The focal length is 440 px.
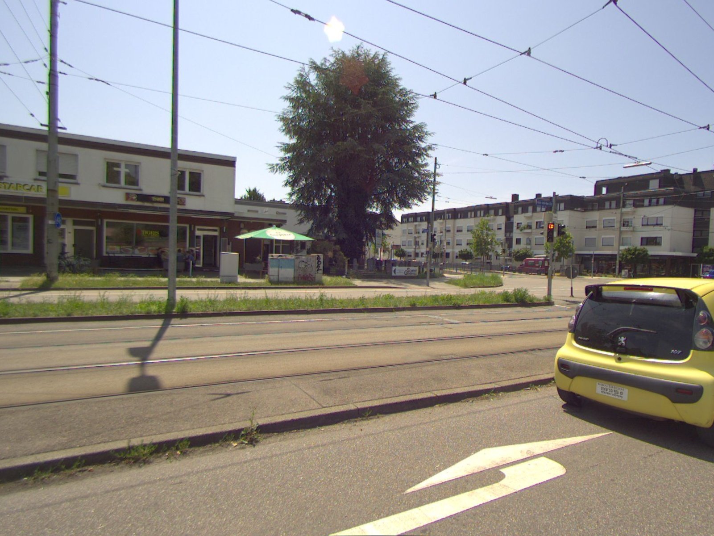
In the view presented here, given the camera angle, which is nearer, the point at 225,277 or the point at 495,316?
the point at 495,316

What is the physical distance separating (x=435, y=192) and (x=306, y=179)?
15.0m

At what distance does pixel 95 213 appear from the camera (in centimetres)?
2597

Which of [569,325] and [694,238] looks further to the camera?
[694,238]

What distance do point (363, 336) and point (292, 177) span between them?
33.8 metres

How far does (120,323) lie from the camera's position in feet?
29.1

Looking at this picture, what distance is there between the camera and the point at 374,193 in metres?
40.3

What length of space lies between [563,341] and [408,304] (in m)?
8.16

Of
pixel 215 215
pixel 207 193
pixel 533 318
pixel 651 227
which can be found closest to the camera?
pixel 533 318

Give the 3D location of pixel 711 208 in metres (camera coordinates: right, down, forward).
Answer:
(50.55, -8.11, 59.92)

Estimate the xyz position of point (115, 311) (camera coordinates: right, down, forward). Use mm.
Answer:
(-5041, 872, 9505)

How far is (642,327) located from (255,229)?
25.6 meters

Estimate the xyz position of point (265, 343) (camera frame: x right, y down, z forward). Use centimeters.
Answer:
(-150, 120, 735)

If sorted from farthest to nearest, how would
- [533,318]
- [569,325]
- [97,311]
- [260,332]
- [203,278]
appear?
[203,278], [533,318], [97,311], [260,332], [569,325]

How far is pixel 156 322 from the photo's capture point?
9.19 meters

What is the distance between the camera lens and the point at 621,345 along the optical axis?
161 inches

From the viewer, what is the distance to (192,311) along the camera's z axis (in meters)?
10.1

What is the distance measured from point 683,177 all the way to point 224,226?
68182 mm

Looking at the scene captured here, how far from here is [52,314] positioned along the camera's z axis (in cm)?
893

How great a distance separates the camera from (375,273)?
1165 inches

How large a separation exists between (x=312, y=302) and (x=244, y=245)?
2044 centimetres

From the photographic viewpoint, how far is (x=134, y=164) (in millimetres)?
25188

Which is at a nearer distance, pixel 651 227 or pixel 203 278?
pixel 203 278
